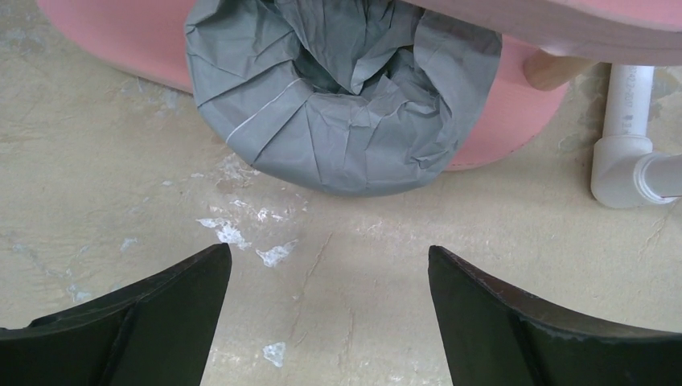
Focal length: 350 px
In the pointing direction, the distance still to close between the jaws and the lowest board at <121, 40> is 158 mm.
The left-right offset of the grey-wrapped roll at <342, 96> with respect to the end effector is 6 mm to the right.
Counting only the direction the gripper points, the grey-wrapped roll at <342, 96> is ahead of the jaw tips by 24 mm.
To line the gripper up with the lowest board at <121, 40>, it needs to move 148 mm to the left.
